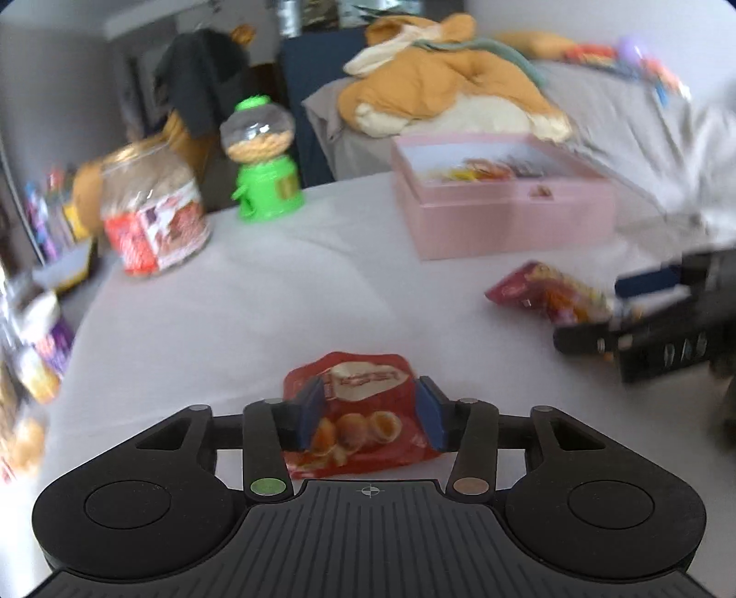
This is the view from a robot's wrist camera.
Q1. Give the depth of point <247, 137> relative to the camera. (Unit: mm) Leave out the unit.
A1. 342

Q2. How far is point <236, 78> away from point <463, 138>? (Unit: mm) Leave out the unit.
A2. 1170

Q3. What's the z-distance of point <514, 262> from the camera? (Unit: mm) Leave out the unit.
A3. 272

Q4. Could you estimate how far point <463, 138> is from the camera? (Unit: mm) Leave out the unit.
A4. 399

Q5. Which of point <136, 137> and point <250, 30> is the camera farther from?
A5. point <250, 30>

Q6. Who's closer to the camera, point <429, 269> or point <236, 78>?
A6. point <429, 269>

